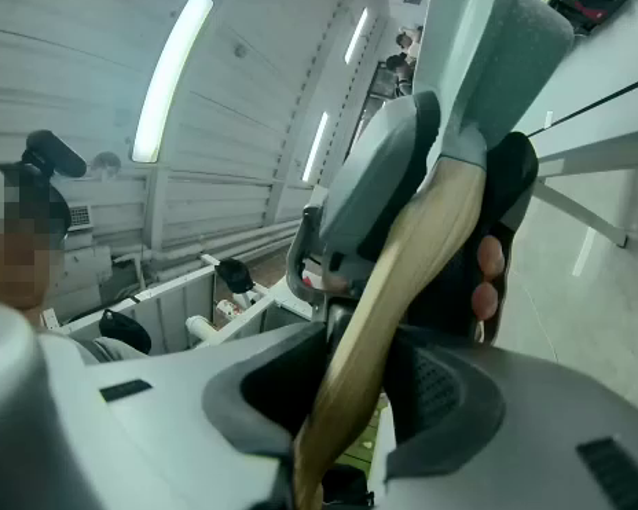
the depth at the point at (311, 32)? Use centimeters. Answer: The point at (311, 32) sits about 196.3 centimeters away.
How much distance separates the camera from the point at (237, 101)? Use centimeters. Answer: Depth: 179.7 centimeters.
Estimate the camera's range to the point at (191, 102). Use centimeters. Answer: Maybe 141.0 centimeters.
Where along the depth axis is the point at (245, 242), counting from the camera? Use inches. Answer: Close to 101.8 inches.
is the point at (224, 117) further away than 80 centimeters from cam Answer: yep
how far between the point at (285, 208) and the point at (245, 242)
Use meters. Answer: It comes to 1.354 meters.
